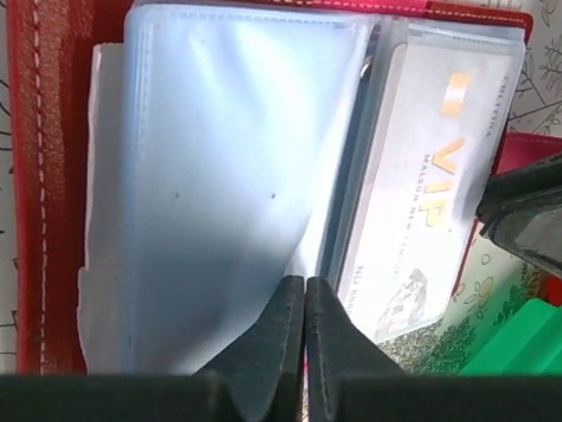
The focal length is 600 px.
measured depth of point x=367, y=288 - 17 cm
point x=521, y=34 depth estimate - 18 cm
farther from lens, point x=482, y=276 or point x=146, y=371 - point x=482, y=276
